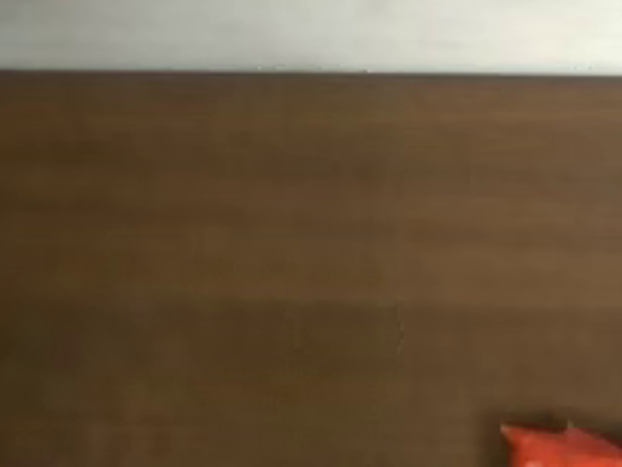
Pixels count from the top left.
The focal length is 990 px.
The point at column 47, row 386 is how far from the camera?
548 mm

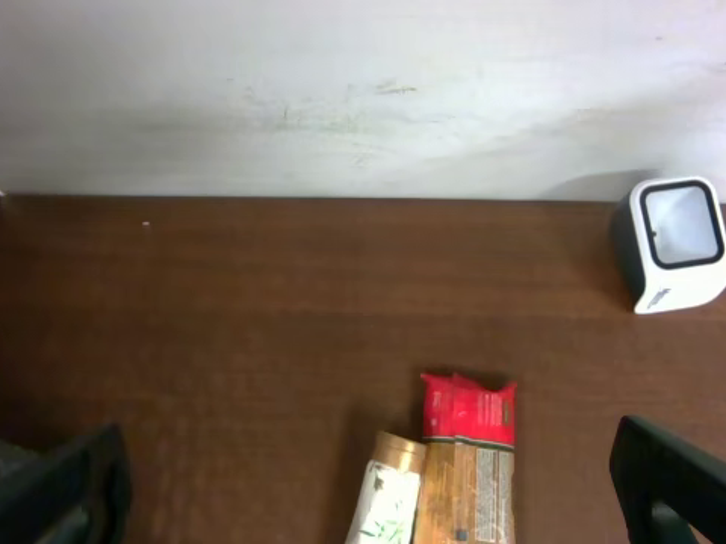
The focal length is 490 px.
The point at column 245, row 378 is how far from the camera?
519 mm

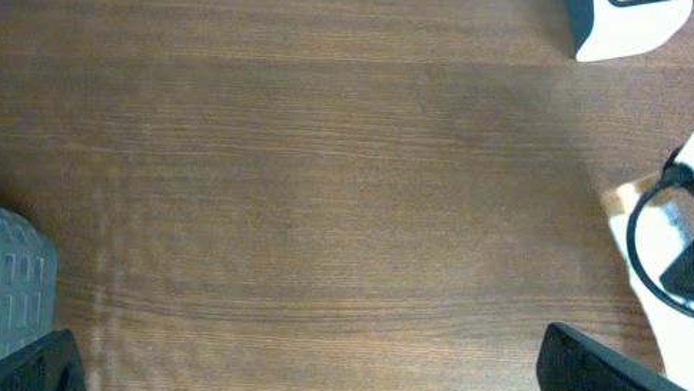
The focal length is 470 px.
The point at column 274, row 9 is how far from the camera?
496 mm

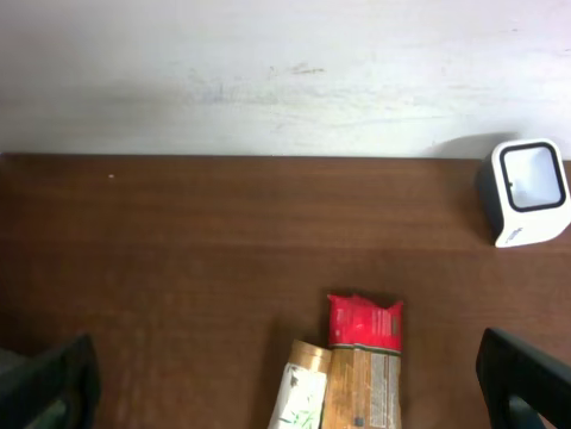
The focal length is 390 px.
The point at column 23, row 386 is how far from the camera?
74 mm

